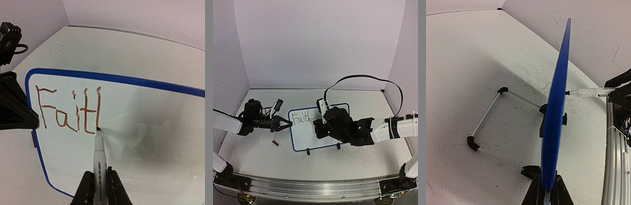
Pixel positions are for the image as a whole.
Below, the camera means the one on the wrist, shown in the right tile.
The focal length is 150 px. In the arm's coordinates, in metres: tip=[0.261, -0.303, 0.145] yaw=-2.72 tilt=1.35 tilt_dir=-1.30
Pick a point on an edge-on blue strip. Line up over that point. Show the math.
Edge-on blue strip: pixel (557, 110)
Where the gripper would land: (494, 203)
Offset right in the image ≈ -0.032 m, ignoring height (the point only appears right of the landing spot because of the viewpoint)
Offset up in the image ≈ 0.002 m
Image right, in the arm's axes = (cos(yaw), sin(yaw)) = (cos(-2.72), sin(-2.72)) = (-0.912, -0.409)
Image up, in the arm's axes = (-sin(yaw), cos(yaw)) = (0.409, -0.912)
Move = offset right · image right + offset up · image up = -0.032 · (-0.912, -0.409) + 0.002 · (0.409, -0.912) = (0.030, 0.011) m
Goal = tip + move = (0.261, -0.303) + (0.030, 0.011) = (0.291, -0.292) m
Length of the move = √(0.030² + 0.011²) = 0.032 m
Lined up before moving (within 0.02 m)? 0.032 ≥ 0.02, so no
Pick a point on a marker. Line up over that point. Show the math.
Marker: pixel (588, 92)
Where the gripper would land: (494, 203)
Offset right in the image ≈ 0.030 m
Offset up in the image ≈ 0.087 m
Image right, in the arm's axes = (cos(yaw), sin(yaw)) = (cos(-2.72), sin(-2.72)) = (-0.912, -0.409)
Image up, in the arm's axes = (-sin(yaw), cos(yaw)) = (0.409, -0.912)
Move = offset right · image right + offset up · image up = 0.030 · (-0.912, -0.409) + 0.087 · (0.409, -0.912) = (0.008, -0.092) m
Goal = tip + move = (0.261, -0.303) + (0.008, -0.092) = (0.269, -0.395) m
Length of the move = √(0.008² + (-0.092)²) = 0.092 m
Lined up before moving (within 0.02 m)? 0.092 ≥ 0.02, so no
